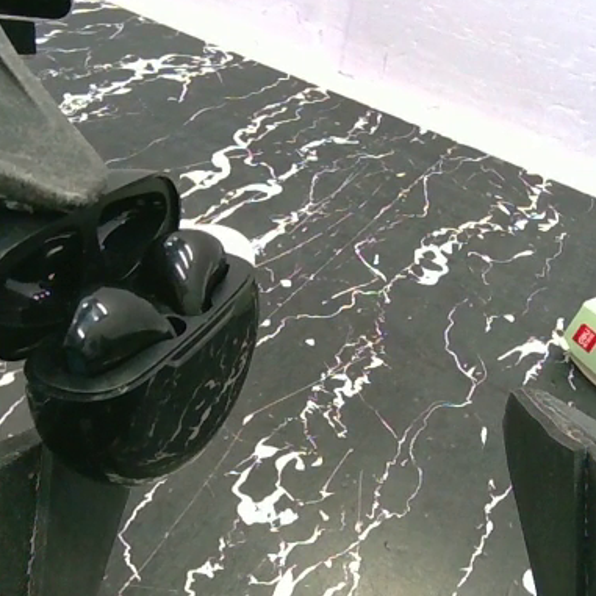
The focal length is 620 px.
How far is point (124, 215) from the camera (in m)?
0.104
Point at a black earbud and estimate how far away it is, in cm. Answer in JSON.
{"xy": [190, 257], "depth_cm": 10.6}
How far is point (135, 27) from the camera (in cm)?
59.9
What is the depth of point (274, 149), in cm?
47.3
